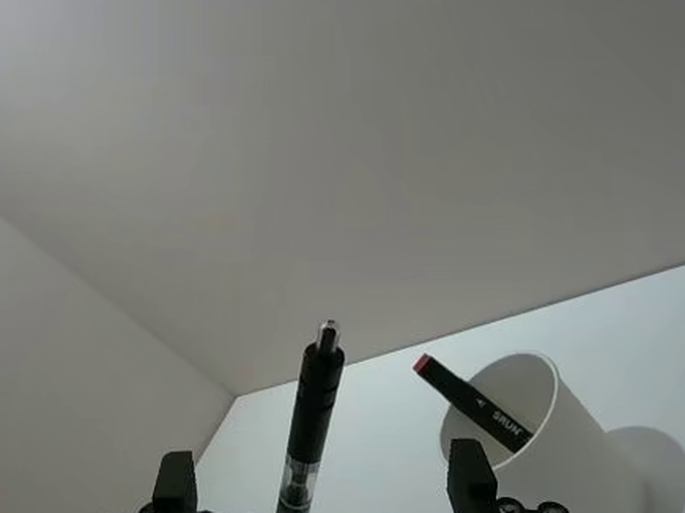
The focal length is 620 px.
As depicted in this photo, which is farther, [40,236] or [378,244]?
[40,236]

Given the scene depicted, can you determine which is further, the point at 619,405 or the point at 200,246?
the point at 200,246

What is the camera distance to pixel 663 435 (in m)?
0.421

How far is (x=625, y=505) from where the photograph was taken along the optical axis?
372 millimetres

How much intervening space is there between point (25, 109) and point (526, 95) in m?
0.577

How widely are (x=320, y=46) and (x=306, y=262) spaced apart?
0.280 metres

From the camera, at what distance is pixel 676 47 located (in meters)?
0.403

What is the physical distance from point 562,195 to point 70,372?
2.511 ft

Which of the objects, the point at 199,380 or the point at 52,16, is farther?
the point at 199,380

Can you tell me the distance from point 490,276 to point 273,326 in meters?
0.350

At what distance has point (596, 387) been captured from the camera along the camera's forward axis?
19.56 inches

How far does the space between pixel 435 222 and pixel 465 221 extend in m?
0.031

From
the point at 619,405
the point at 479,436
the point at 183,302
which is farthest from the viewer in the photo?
the point at 183,302

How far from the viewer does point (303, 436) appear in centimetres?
18.5

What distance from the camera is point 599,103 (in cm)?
44.9

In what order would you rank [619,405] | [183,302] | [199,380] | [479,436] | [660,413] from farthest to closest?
1. [199,380]
2. [183,302]
3. [619,405]
4. [660,413]
5. [479,436]

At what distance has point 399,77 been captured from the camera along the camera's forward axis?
0.501m

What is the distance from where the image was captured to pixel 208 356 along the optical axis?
104.1 cm

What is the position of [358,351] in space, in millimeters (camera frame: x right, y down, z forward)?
(20, 126, 817)

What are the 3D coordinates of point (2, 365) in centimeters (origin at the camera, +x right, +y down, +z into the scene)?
(-50.2, 16.2, 87.7)

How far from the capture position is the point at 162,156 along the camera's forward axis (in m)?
0.686

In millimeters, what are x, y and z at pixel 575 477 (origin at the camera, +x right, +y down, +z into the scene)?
(131, 125, 351)

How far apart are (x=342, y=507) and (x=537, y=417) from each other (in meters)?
0.305
